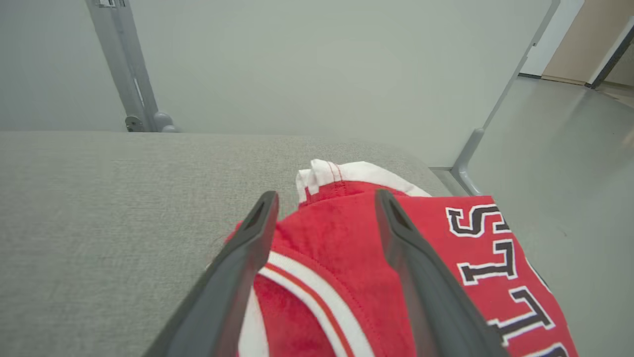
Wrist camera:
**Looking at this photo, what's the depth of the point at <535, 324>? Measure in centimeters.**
13.5 centimeters from the camera.

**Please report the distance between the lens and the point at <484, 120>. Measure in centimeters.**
Depth: 77.0 centimeters.

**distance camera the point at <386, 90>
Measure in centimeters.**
Close to 65.9 centimeters.

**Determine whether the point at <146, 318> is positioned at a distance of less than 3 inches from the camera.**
no

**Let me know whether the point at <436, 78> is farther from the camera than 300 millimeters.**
yes

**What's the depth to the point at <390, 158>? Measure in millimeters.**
356 millimeters or so.

